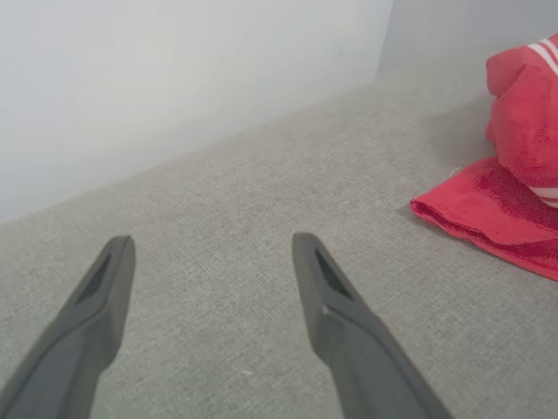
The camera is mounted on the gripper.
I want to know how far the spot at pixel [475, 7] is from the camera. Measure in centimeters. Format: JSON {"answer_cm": 78.9}
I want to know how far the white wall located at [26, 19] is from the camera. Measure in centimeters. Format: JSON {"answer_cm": 31.5}
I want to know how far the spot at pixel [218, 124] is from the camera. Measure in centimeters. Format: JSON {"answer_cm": 53.8}
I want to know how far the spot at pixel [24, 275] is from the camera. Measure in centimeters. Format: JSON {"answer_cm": 23.5}
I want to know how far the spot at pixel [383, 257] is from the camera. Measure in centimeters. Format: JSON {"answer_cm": 26.0}
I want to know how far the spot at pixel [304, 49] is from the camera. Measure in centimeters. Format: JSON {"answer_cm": 57.3}
